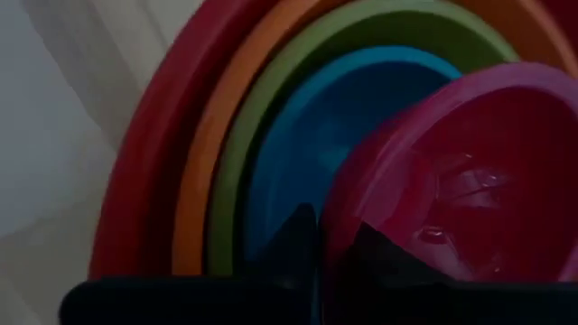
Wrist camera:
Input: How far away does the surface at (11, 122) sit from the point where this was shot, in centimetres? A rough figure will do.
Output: About 13 centimetres.
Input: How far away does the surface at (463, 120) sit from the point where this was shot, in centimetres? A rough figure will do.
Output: About 12 centimetres.
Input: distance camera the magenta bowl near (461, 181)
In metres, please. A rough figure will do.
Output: About 0.14 metres.
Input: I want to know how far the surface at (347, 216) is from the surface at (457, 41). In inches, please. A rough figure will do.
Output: About 4 inches.
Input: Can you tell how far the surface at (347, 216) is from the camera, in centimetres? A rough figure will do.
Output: About 8 centimetres.
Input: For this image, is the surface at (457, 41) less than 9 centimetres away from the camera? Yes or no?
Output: No.
